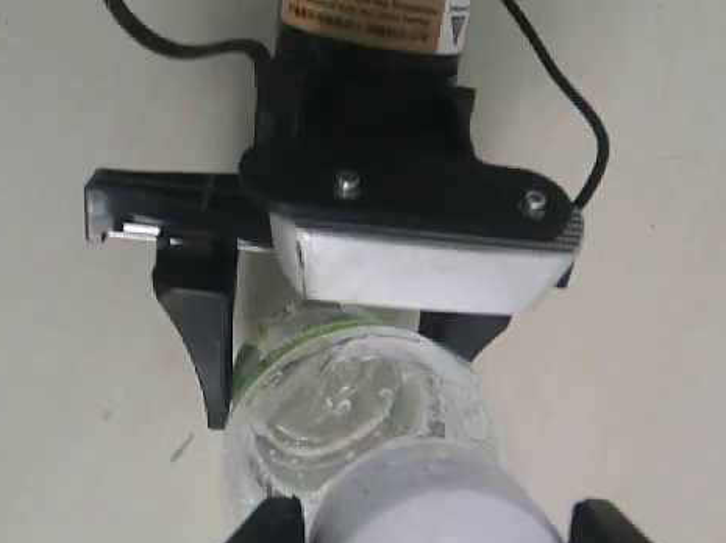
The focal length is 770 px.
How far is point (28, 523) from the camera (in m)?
0.31
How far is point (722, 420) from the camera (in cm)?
40.7
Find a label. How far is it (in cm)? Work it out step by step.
Position in the image: (430, 27)
Opposite edges: (297, 28), (467, 28)
Size in the image = 467 - 297 = 170 px
Physical size: about 5.1 cm
Distance from the camera = focal length * physical size / size in the image = 770 * 5.1 / 170 = 23.1 cm
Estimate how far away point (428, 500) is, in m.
0.10
